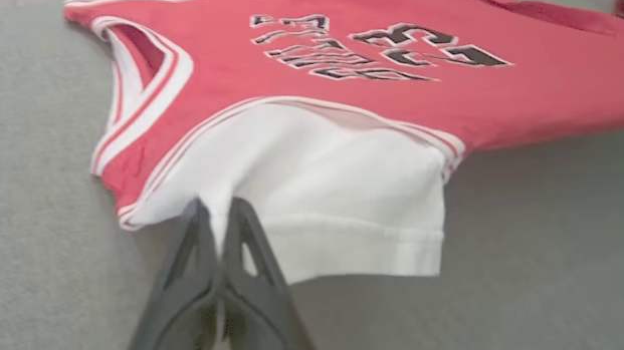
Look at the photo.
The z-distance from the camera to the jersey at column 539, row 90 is 12 inches.
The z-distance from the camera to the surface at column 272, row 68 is 12 inches.
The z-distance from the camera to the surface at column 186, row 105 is 10 inches.
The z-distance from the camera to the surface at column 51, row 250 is 8 inches.
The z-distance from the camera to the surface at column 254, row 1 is 16 inches.
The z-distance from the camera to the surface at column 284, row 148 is 6 inches.
